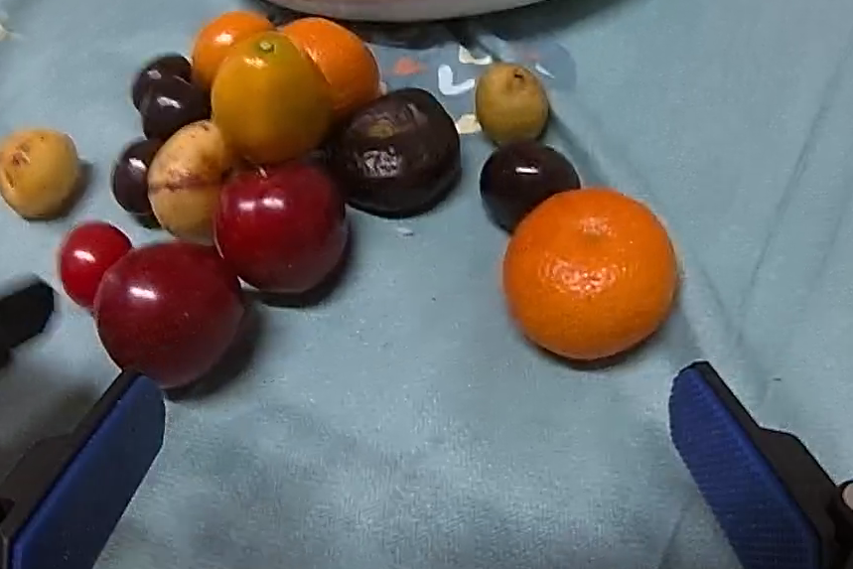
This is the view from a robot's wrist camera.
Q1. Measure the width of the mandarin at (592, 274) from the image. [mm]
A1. 44 mm

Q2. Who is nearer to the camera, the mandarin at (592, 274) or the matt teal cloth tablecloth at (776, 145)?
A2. the mandarin

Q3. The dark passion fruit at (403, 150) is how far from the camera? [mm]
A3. 191 mm

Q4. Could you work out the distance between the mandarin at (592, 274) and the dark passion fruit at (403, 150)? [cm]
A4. 7.7 cm

